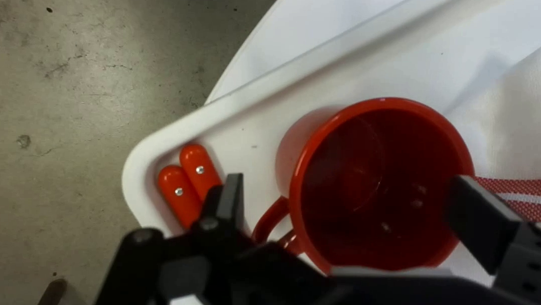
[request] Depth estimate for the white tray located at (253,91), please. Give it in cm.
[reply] Looks like 20.6 centimetres.
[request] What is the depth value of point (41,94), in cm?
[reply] That's 93.0 centimetres.
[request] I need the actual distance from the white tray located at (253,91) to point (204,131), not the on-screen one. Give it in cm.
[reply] Just about 3.6 centimetres.
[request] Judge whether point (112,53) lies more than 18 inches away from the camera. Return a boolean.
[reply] true
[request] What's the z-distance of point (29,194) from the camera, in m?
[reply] It's 0.991 metres away.
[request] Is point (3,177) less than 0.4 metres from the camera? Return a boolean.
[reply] false
